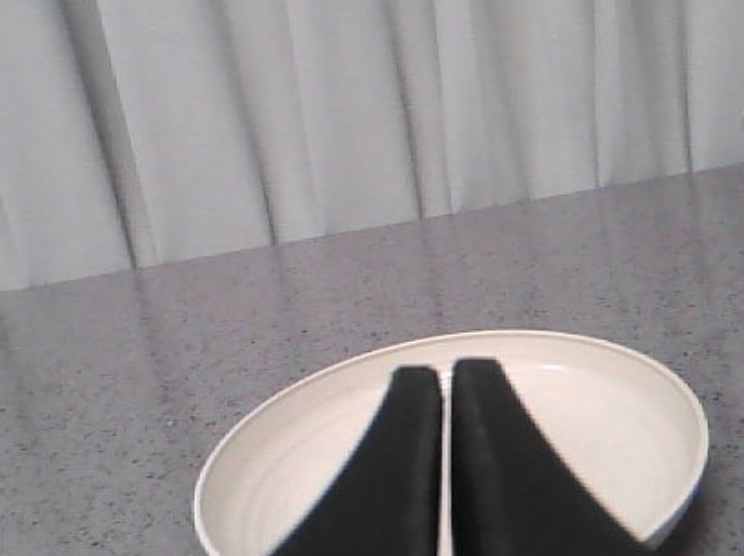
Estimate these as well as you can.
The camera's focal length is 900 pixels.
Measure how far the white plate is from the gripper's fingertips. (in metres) 0.274m
